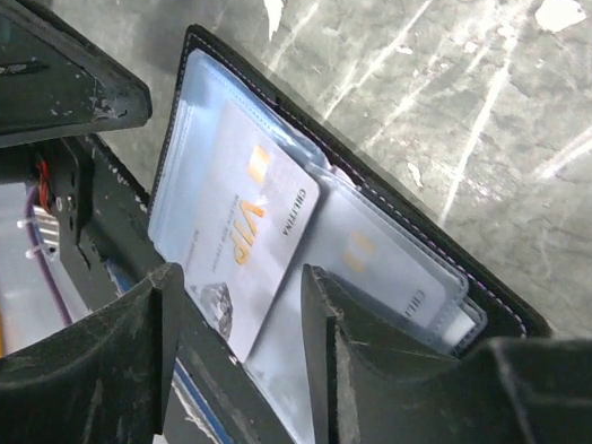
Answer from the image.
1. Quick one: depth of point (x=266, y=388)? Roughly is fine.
19 centimetres.
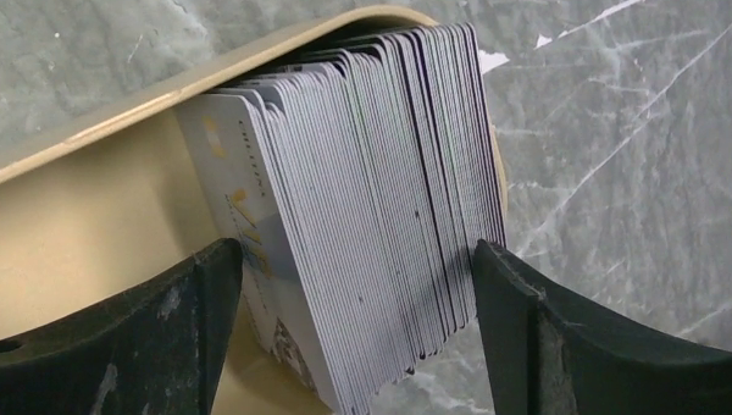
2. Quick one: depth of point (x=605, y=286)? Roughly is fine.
30 centimetres.
